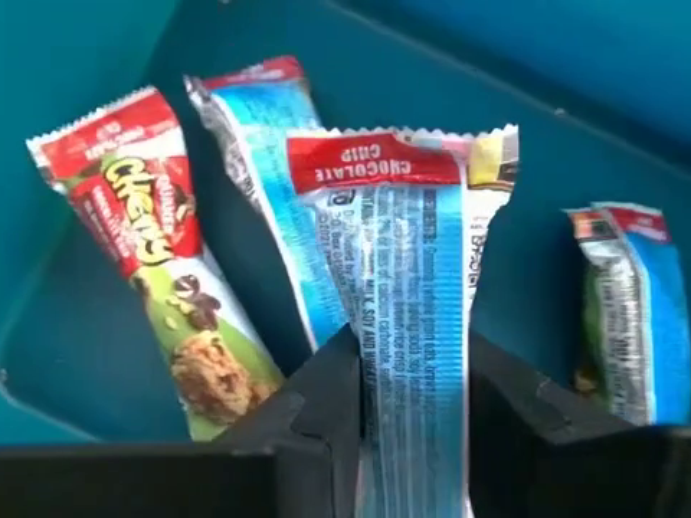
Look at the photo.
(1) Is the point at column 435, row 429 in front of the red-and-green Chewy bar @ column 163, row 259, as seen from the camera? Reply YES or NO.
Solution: YES
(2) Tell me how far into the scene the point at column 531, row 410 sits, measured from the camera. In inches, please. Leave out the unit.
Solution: 2.6
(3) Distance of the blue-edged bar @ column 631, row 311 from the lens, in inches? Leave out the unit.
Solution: 5.6
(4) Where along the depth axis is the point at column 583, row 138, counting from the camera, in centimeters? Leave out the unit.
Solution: 16.8
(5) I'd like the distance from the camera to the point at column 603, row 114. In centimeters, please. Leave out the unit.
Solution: 16.4
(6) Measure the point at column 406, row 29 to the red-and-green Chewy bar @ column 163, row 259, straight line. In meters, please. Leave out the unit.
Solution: 0.114
